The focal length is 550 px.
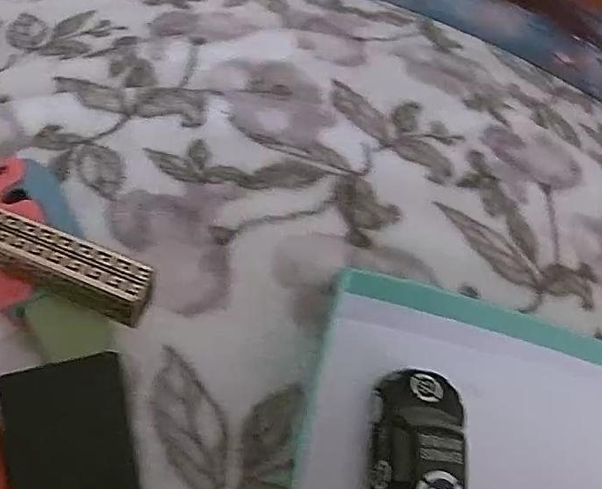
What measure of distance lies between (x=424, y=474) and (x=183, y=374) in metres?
0.092

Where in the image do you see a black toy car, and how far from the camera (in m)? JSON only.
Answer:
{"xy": [421, 462], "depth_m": 0.157}

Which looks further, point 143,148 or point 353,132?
point 353,132

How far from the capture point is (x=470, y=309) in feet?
0.659

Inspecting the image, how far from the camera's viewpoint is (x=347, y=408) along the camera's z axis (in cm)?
19.2

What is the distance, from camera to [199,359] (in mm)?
194

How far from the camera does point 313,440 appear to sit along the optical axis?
0.598 feet

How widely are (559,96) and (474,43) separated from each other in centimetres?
7.2

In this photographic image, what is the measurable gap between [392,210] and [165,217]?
10.4 cm

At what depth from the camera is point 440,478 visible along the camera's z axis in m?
0.155

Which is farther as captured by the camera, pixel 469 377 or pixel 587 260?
pixel 587 260

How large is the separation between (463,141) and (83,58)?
0.718 feet

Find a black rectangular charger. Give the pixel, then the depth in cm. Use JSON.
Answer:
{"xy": [67, 440], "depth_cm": 14.2}

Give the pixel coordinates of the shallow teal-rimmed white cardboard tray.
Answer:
(316, 418)

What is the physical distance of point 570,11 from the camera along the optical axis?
13.68 inches

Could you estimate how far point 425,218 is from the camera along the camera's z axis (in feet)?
0.844

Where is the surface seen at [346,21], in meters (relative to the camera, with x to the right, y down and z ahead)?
(0.036, -0.155, 0.354)

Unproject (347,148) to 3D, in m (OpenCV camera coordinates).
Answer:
(0.025, -0.049, 0.274)

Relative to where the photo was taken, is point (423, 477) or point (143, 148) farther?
point (143, 148)

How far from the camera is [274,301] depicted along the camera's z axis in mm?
214
